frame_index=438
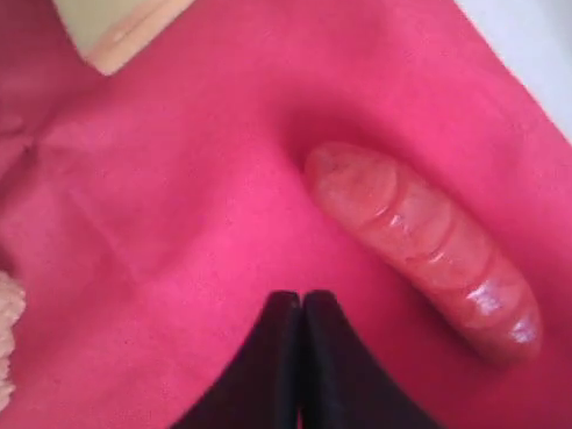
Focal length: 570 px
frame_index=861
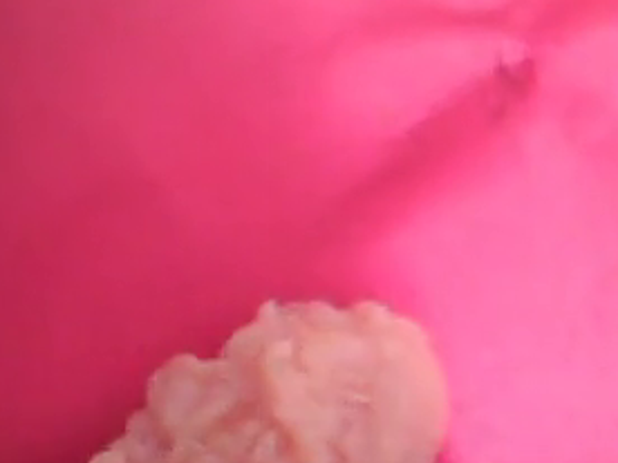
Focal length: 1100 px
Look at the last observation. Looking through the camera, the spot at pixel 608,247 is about 13.9 cm away.
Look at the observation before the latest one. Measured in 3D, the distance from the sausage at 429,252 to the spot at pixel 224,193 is 6.8 cm.
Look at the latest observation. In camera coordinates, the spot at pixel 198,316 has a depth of 13.0 cm.
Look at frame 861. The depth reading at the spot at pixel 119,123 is 13.2 cm.
